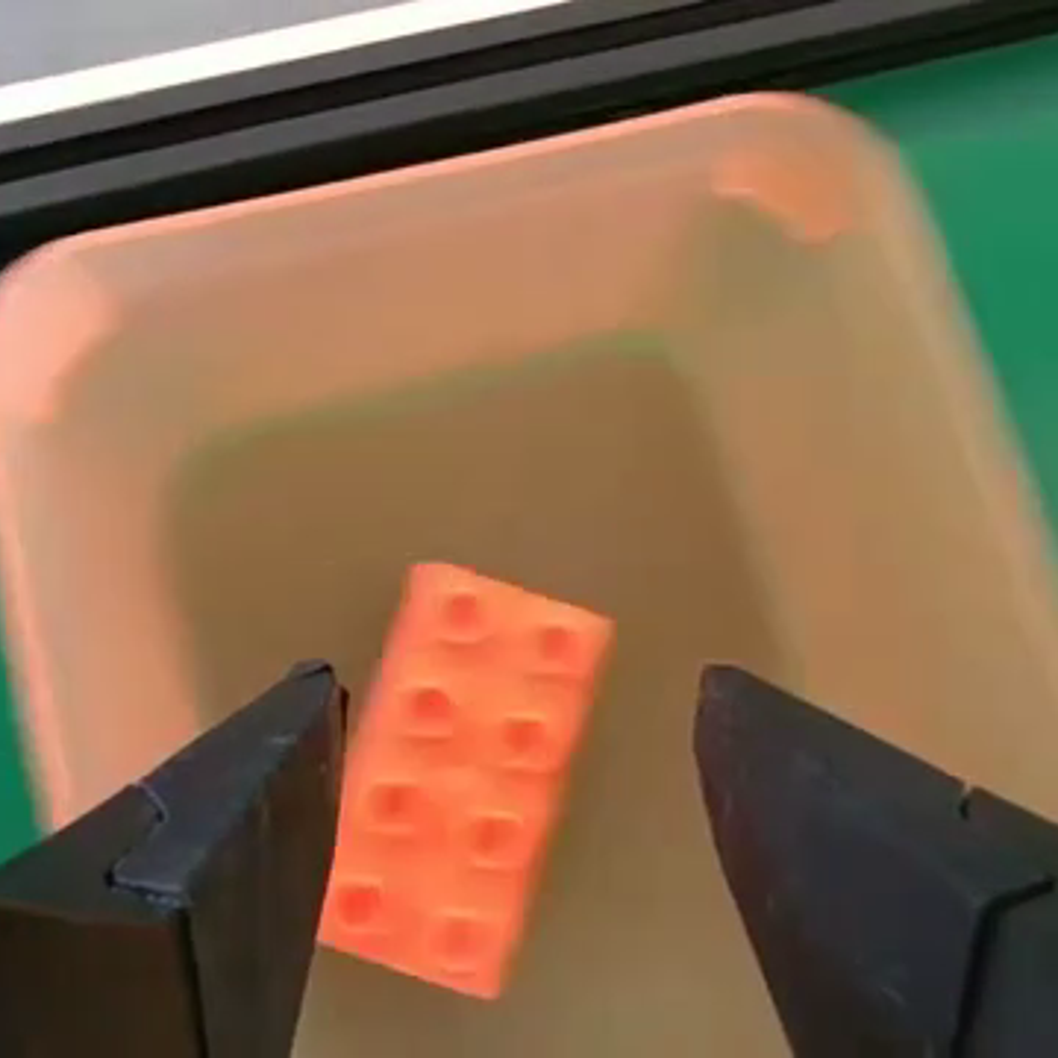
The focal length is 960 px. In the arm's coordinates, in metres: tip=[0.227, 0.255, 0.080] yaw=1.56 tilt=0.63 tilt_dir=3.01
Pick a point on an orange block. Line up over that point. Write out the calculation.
Orange block: at (477, 703)
Where the gripper would land: (469, 737)
Error right in the image ≈ 0.001 m
Error up in the image ≈ 0.005 m
Image right, in the arm's axes = (cos(yaw), sin(yaw)) = (cos(1.56), sin(1.56)) = (0.011, 1.000)
Image up, in the arm's axes = (-sin(yaw), cos(yaw)) = (-1.000, 0.011)
Move = error right × image right + error up × image up = 0.001 × (0.011, 1.000) + 0.005 × (-1.000, 0.011) = (-0.005, 0.001) m
New position = tip + move = (0.227, 0.255) + (-0.005, 0.001) = (0.222, 0.256) m
Length of the move = √((-0.005)² + 0.001²) = 0.005 m
Lined up already (within 0.02 m)? 0.005 < 0.02, so yes
